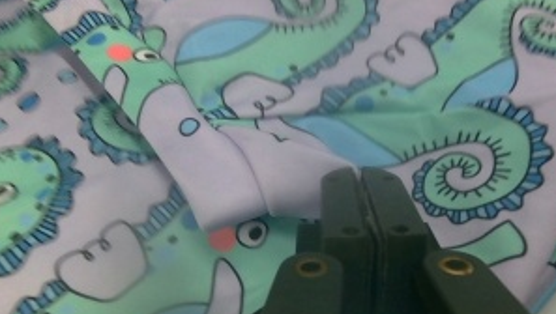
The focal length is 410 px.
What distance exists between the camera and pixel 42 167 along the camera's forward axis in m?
0.14

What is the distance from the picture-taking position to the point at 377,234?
0.08 metres

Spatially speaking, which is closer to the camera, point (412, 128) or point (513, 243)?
point (513, 243)

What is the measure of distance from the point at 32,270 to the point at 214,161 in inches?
2.47

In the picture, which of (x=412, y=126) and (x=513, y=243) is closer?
(x=513, y=243)

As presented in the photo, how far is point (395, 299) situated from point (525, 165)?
5.8cm

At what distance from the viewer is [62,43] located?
0.18 m

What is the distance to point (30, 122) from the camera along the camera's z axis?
0.16 m

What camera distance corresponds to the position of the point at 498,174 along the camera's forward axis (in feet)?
0.34

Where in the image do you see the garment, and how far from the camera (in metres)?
(347, 66), 0.152 metres

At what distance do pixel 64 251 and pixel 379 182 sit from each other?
0.309 feet

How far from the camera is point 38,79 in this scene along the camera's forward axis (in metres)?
0.17

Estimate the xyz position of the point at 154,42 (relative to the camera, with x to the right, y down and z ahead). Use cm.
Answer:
(-5.0, -4.7, 17.4)

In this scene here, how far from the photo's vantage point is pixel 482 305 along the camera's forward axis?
0.06 meters

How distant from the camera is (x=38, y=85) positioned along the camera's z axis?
6.63 inches

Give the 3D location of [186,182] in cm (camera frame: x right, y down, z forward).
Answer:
(-2.3, 0.7, 10.6)

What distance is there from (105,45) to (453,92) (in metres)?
0.12

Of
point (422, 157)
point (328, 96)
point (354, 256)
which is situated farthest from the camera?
point (328, 96)
